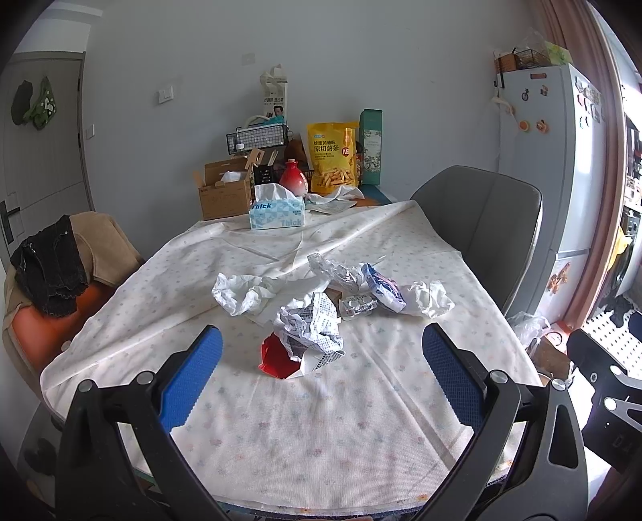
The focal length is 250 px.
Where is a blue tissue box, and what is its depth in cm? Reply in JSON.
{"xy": [277, 212], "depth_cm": 59.8}
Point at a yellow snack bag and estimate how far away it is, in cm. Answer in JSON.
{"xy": [331, 142], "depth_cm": 88.8}
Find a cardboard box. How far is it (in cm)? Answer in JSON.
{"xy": [371, 125], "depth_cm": 97.8}
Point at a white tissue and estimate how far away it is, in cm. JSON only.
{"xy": [431, 301], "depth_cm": 30.4}
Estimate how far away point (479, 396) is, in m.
0.057
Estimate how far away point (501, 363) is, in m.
0.213
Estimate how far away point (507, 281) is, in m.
0.445
